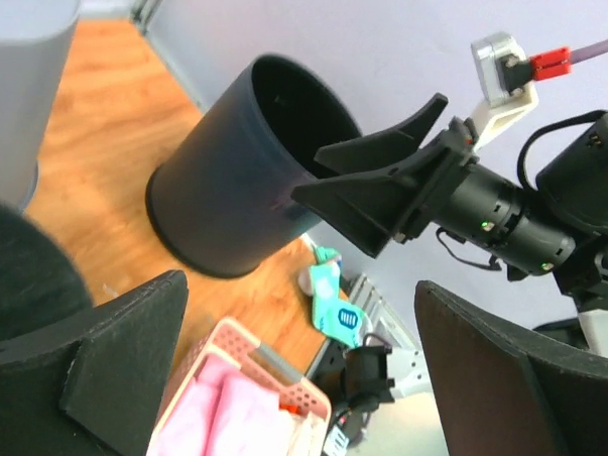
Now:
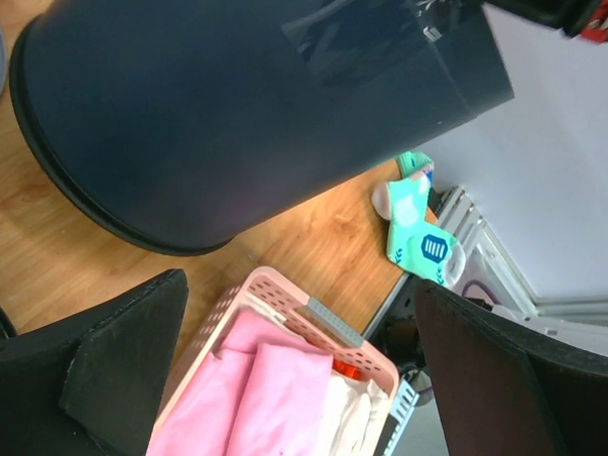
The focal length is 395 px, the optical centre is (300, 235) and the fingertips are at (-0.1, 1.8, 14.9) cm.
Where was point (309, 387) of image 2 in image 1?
[264, 411]
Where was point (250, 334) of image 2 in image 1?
[217, 371]
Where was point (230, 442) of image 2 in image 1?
[207, 453]
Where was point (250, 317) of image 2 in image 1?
[216, 360]
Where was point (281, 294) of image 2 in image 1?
[240, 340]
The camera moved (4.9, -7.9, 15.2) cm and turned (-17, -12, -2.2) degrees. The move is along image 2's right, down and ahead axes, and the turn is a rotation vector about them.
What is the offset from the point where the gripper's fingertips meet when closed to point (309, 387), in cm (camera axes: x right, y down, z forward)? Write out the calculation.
Match in image 1: (264, 411)
Lens distortion: small
Corrected for the turn = (264, 411) rotated by (17, 12, 2.2) degrees = (343, 284)
Shift in y = 284 - 387 = -103 px
Pixels from centre = 284 - 235 = 49 px
Depth = (focal length × move down - pixels from centre × move ahead) / shift = (395 × (-7.9) - 49 × 15.2) / (-103) = (-3120.5 - 744.8) / (-103) = -3865.3 / (-103) = 37.5 cm
Right of the camera = (x - centre x) × depth / focal length = (309 - 300) × 37.5 / 395 = 0.9 cm
Down from the camera = (y - centre y) × depth / focal length = (387 - 235) × 37.5 / 395 = 14.4 cm
From the fingertips = (right, down, depth) - fingertips = (0.9, 14.4, 37.5) - (-0.1, 1.8, 14.9) = (1.0, 12.6, 22.6) cm
If I closed now, would that point be between the fingertips? no
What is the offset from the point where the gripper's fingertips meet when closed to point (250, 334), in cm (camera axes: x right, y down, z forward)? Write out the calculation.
Match in image 1: (217, 371)
Lens distortion: small
Corrected for the turn = (217, 371) rotated by (17, 12, 2.2) degrees = (301, 245)
Shift in y = 245 - 334 = -89 px
Pixels from centre = 245 - 235 = 10 px
Depth = (focal length × move down - pixels from centre × move ahead) / shift = (395 × (-7.9) - 10 × 15.2) / (-89) = (-3120.5 - 152) / (-89) = -3272.5 / (-89) = 36.8 cm
Right of the camera = (x - centre x) × depth / focal length = (250 - 300) × 36.8 / 395 = -4.7 cm
Down from the camera = (y - centre y) × depth / focal length = (334 - 235) × 36.8 / 395 = 9.2 cm
From the fingertips = (right, down, depth) - fingertips = (-4.7, 9.2, 36.8) - (-0.1, 1.8, 14.9) = (-4.6, 7.4, 21.9) cm
If I closed now, would that point be between the fingertips? no
